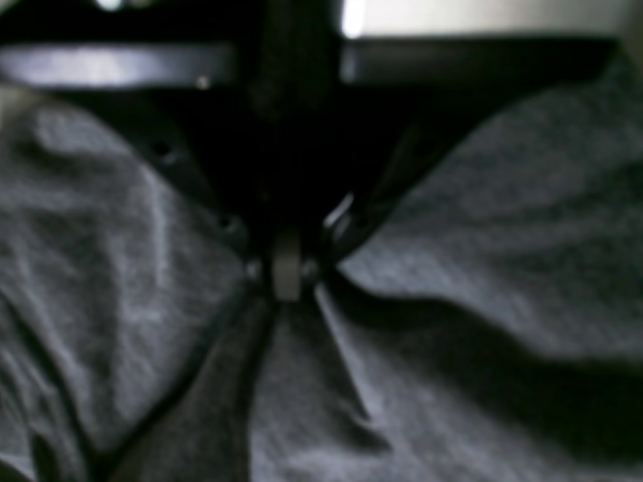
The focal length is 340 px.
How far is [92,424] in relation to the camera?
13.5 cm

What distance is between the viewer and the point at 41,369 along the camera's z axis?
0.14 meters

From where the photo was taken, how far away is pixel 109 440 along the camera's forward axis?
0.14m

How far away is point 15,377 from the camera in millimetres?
142

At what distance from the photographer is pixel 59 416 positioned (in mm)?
136

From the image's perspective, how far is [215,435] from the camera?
0.12m

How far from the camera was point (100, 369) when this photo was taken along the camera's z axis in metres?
0.14

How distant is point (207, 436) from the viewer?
12.1 cm

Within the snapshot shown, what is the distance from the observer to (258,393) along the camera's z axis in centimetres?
12.2
